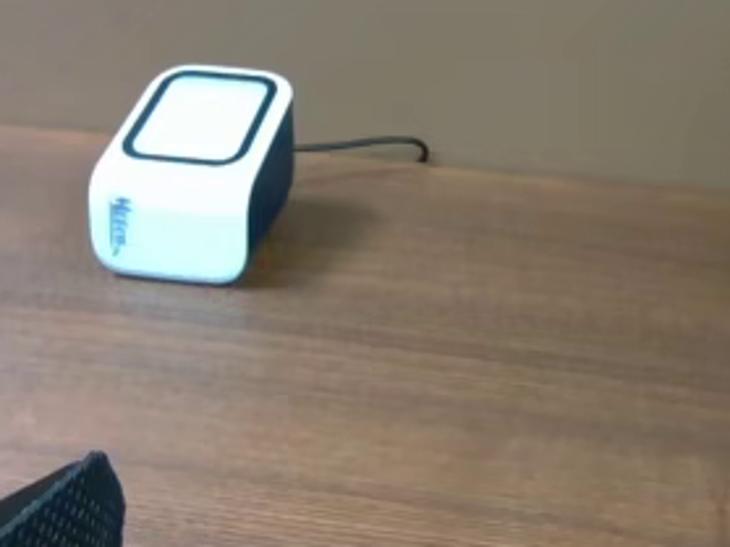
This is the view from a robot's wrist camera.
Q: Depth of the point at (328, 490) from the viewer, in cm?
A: 36.0 centimeters
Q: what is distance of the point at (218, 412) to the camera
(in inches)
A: 16.0 inches
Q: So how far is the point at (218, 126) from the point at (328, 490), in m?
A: 0.237 meters
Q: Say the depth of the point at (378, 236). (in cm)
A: 54.6 centimeters
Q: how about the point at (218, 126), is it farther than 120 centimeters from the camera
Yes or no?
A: no
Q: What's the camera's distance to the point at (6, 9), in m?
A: 0.670 meters
